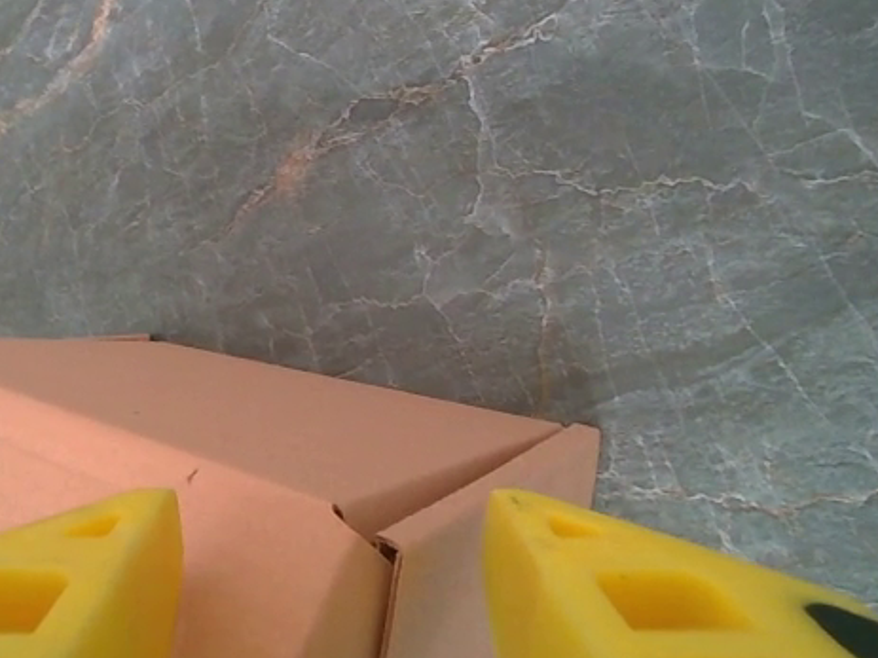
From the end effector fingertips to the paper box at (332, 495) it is 0.4 centimetres.
